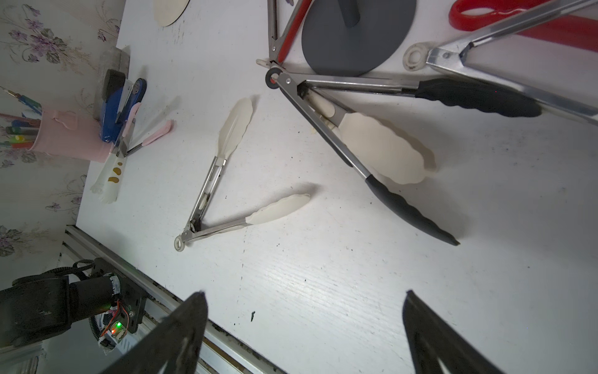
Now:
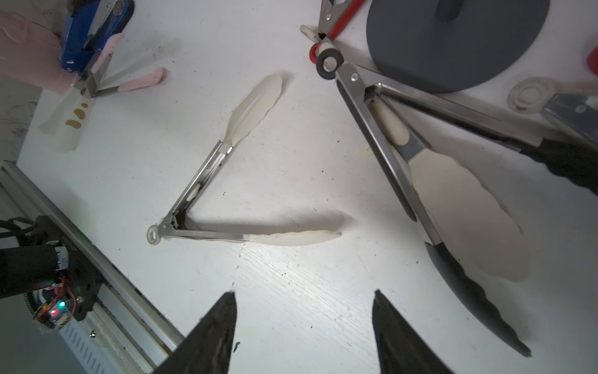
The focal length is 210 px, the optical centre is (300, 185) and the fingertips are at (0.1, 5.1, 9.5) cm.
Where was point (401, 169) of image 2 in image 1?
[333, 133]
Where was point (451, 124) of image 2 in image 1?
[368, 93]
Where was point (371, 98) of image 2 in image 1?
[304, 92]
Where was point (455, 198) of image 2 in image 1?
[369, 139]
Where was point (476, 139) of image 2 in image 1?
[390, 99]
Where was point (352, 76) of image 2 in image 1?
[286, 80]
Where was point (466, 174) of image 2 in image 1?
[369, 120]
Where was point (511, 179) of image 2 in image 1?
[421, 119]
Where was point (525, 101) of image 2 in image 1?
[414, 62]
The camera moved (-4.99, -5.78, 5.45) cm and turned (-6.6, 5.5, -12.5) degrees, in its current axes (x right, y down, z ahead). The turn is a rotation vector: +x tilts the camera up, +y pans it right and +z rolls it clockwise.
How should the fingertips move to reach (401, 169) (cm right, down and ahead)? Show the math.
Same point in image 1: (333, 133)
Lens distortion: small
Without the rotation = (333, 133) rotated by (6.6, -5.5, 12.5) degrees = (327, 114)
Shift in x = 327 - 401 = -74 px
Pixels from centre = 327 - 300 = 27 px
Depth = (focal length * move right - pixels from centre * move ahead) / shift = (210 * (-4.99) - 27 * 5.45) / (-74) = (-1047.9 - 147.15) / (-74) = -1195.05 / (-74) = 16.1 cm
Right of the camera = (x - centre x) * depth / focal length = (401 - 300) * 16.1 / 210 = 7.7 cm
Down from the camera = (y - centre y) * depth / focal length = (169 - 185) * 16.1 / 210 = -1.2 cm
From the fingertips = (right, down, depth) - fingertips = (7.7, -1.2, 16.1) - (0.1, 5.1, 9.5) = (7.6, -6.3, 6.6) cm
If I closed now, would that point be between the fingertips? no
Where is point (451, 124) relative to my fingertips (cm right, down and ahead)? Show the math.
Same point in image 1: (368, 93)
Lens distortion: small
Without the rotation = (368, 93) rotated by (6.6, -5.5, 12.5) degrees = (371, 82)
Shift in x = 371 - 451 = -80 px
Pixels from centre = 371 - 300 = 71 px
Depth = (focal length * move right - pixels from centre * move ahead) / shift = (210 * (-4.99) - 71 * 5.45) / (-80) = (-1047.9 - 386.95) / (-80) = -1434.85 / (-80) = 17.9 cm
Right of the camera: about 12.8 cm
Down from the camera: about -4.9 cm
From the fingertips = (right, down, depth) - fingertips = (12.8, -4.9, 17.9) - (0.1, 5.1, 9.5) = (12.7, -10.0, 8.4) cm
If I closed now, would that point be between the fingertips? no
